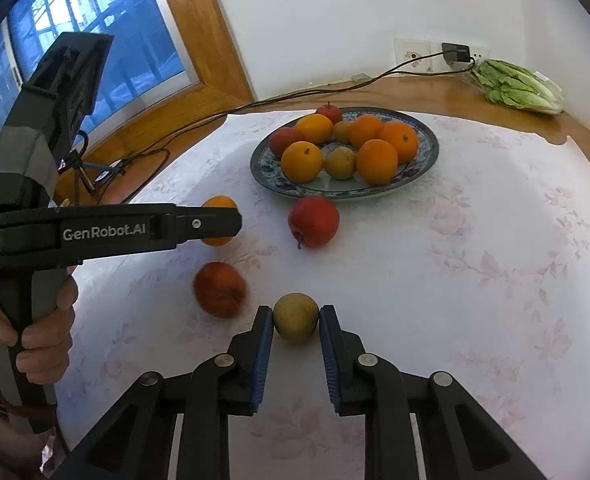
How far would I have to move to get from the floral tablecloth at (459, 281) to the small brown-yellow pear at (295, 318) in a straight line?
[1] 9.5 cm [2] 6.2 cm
1
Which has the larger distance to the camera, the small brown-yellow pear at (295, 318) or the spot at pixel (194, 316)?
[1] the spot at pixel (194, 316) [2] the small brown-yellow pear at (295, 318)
1
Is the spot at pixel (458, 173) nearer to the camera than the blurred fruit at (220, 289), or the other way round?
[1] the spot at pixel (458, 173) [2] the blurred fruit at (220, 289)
2
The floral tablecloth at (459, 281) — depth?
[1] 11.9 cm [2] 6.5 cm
1
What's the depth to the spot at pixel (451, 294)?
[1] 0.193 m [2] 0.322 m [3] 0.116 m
3
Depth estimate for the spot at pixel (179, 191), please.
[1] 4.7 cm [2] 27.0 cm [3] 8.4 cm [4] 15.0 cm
2
